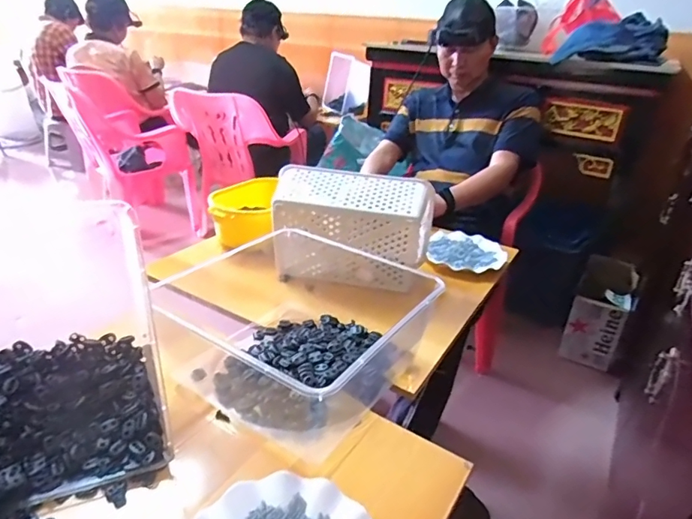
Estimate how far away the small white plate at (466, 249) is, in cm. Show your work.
Opposite edges: (428, 244), (507, 260)
Actual size ≈ 17.8 cm
Apparent size = sqrt((507 - 428)^2 + (260 - 244)^2) = 81 px
Focal length ≈ 470 px
Distance from the camera = focal length * actual size / apparent size = 470 * 17.8 / 81 = 103.3 cm
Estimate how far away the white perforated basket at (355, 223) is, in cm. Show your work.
Opposite edges: (271, 216), (430, 235)
Actual size ≈ 30.3 cm
Apparent size = sqrt((430 - 271)^2 + (235 - 216)^2) = 160 px
Distance from the camera = focal length * actual size / apparent size = 470 * 30.3 / 160 = 89.0 cm
